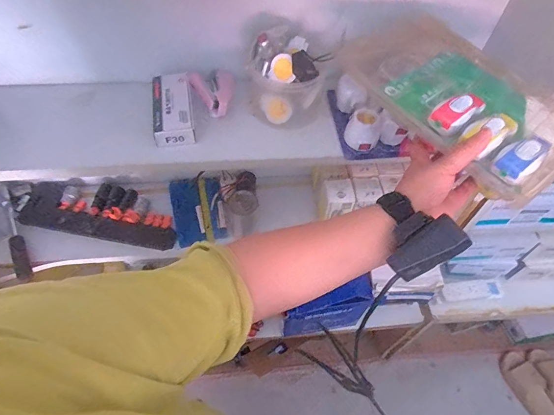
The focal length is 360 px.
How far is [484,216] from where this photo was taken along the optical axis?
762mm

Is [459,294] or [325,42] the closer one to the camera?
[325,42]

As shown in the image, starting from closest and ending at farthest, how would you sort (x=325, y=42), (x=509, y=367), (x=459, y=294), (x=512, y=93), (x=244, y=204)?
(x=512, y=93) → (x=325, y=42) → (x=244, y=204) → (x=459, y=294) → (x=509, y=367)

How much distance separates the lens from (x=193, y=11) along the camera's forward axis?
0.527 metres

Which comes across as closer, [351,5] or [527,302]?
[351,5]

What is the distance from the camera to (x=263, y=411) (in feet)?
4.547

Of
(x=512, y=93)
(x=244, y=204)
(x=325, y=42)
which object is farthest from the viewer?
(x=244, y=204)

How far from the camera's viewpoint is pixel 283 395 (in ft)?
4.523

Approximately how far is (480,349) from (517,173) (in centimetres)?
123.0

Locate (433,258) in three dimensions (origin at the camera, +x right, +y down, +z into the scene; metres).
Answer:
(0.139, 0.045, 0.321)

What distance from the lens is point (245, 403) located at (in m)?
1.378

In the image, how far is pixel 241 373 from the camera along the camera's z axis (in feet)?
4.354

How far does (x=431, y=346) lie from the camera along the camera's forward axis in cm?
130.2

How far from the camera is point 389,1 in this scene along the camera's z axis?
1.976 ft

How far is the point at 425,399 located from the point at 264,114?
1264mm

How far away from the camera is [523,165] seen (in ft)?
1.167

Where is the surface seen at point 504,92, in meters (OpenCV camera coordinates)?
(0.280, -0.142, 0.442)

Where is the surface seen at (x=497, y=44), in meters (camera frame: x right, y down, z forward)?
(0.376, -0.279, 0.613)

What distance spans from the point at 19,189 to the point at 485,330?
148.0 centimetres

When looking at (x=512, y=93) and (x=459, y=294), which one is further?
(x=459, y=294)

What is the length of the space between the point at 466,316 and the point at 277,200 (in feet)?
2.022

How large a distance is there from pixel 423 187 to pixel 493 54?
1.398 ft

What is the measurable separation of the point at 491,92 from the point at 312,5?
283mm
